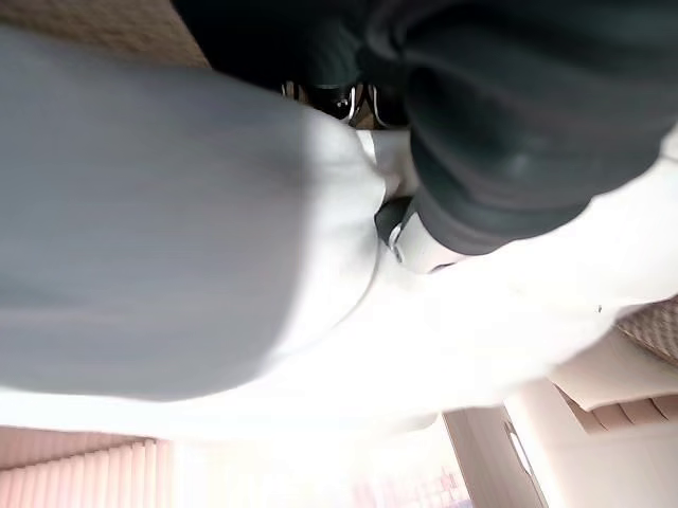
The spot at <475, 89>: less than 3 cm from camera? True or false? false
What's the distance to the spot at <463, 34> from the camera position? About 7.1 cm from the camera.
please estimate depth for the spot at <377, 37> 7.9 cm, roughly.
I'd like the distance from the camera to the spot at <627, 159>. Roughly 11.6 cm from the viewpoint.
Need to know if the spot at <625, 74> is further from the camera than the spot at <653, 61>. True or false? true
how far away is the spot at <621, 16> from the camera in this shot I'd estimate 6.0 cm.
